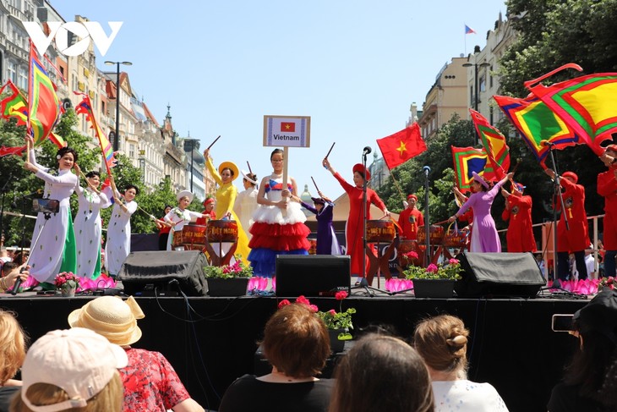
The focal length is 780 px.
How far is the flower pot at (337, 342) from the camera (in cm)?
634.0
